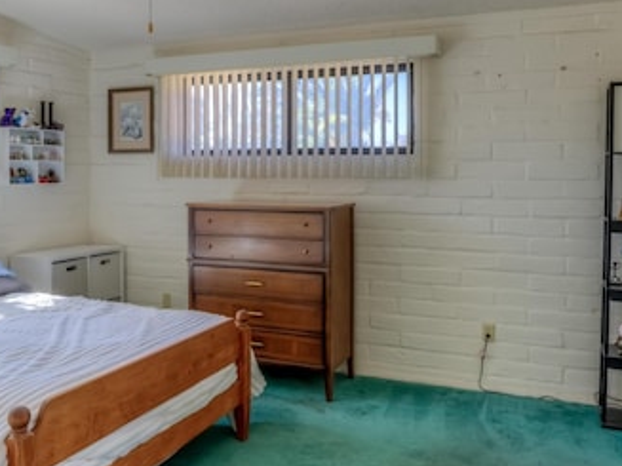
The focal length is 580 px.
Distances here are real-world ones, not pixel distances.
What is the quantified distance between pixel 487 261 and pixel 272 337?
135 centimetres

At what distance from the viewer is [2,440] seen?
1.71m

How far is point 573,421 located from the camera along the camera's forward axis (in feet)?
10.3

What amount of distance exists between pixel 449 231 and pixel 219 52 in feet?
6.51

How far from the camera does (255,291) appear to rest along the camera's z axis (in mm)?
3487

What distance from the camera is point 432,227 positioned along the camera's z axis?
3591mm

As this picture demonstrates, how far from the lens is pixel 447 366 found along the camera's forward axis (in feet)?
12.0

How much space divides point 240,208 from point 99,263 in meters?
1.42

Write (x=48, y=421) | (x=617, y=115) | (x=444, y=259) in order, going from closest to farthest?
(x=48, y=421)
(x=617, y=115)
(x=444, y=259)

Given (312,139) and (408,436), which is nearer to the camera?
(408,436)

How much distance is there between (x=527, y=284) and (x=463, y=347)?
0.55m

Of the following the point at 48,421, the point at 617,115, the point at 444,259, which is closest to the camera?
the point at 48,421

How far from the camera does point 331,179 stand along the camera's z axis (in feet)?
12.4

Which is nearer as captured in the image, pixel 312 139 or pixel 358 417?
pixel 358 417

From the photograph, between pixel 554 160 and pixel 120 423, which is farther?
pixel 554 160

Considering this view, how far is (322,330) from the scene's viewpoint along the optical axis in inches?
132

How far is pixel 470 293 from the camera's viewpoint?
355 cm

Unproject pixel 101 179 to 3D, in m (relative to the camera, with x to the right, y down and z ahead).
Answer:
(-1.64, -0.43, 4.54)

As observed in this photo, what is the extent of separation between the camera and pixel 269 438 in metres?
2.92

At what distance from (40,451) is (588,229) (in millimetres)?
2863

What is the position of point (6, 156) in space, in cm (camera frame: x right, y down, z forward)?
(-206, -52, 390)

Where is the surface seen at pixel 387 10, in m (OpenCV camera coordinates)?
(0.46, -1.33, 3.35)

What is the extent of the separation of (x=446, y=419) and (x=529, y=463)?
1.74 feet
